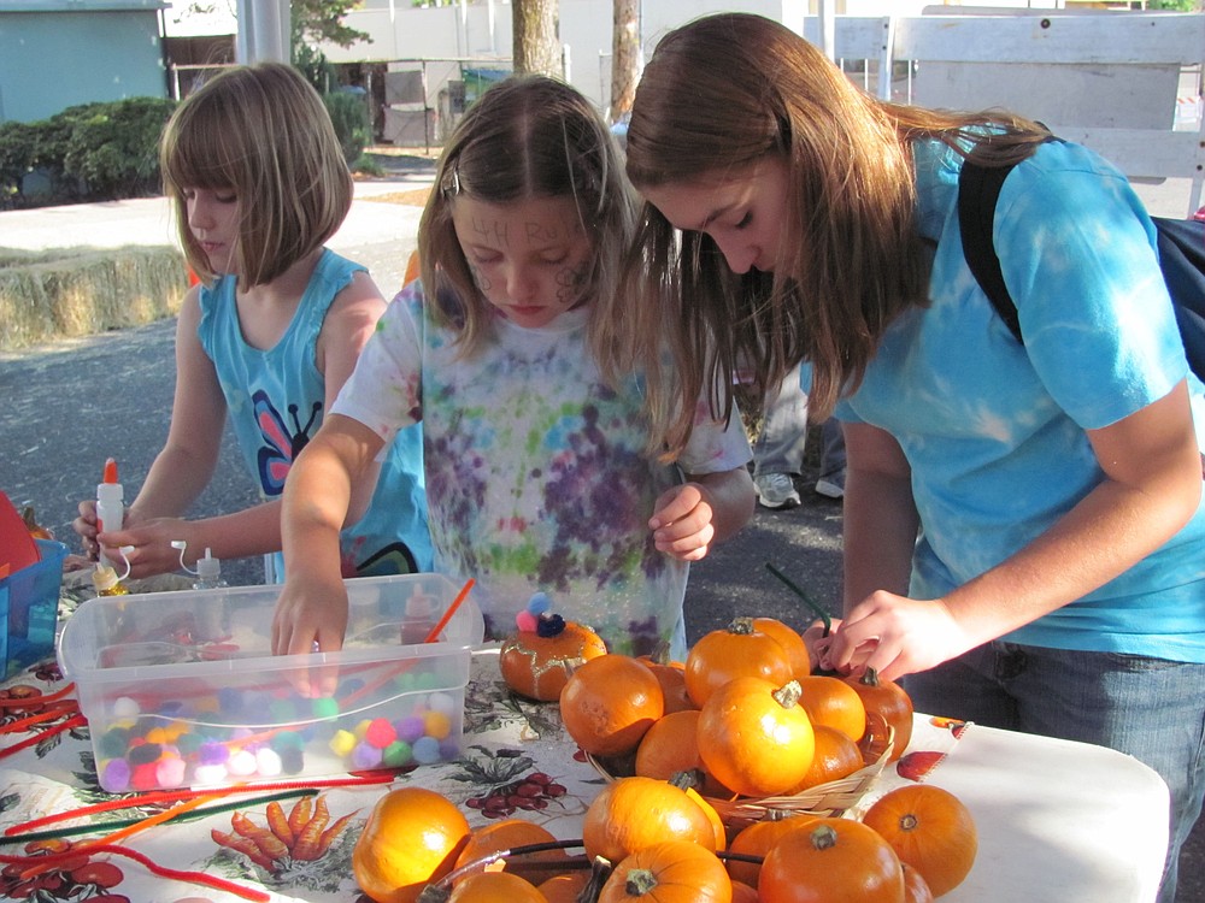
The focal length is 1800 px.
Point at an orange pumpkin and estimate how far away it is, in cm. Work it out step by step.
Pixel: (642, 818)
Edge pixels: (582, 822), (706, 814)
Size in the image = sqrt((706 - 582)^2 + (822 - 814)^2) = 124 px
Real size ≈ 9.0 cm
Depth = focal length * real size / size in the image = 1800 * 9.0 / 124 = 130.6 cm
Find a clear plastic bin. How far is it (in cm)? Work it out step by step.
Pixel: (257, 697)
Edge pixels: (80, 694), (466, 676)
Size in the image = sqrt((466 - 80)^2 + (694 - 676)^2) = 386 px
Real size ≈ 33.7 cm
Depth = focal length * real size / size in the image = 1800 * 33.7 / 386 = 157.2 cm
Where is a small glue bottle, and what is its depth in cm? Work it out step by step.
Pixel: (110, 505)
Edge pixels: (109, 566), (111, 458)
Size in the image = sqrt((111 - 109)^2 + (566 - 458)^2) = 108 px
Real size ≈ 12.0 cm
Depth = focal length * real size / size in the image = 1800 * 12.0 / 108 = 200.0 cm
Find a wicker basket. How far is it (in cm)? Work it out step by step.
Pixel: (786, 804)
Edge pixels: (603, 775), (873, 785)
Size in the image = sqrt((873 - 603)^2 + (785 - 775)^2) = 270 px
Real size ≈ 20.7 cm
Depth = focal length * real size / size in the image = 1800 * 20.7 / 270 = 138.0 cm
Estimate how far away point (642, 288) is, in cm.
176.5
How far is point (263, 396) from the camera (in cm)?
227.6
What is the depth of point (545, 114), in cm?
183.4
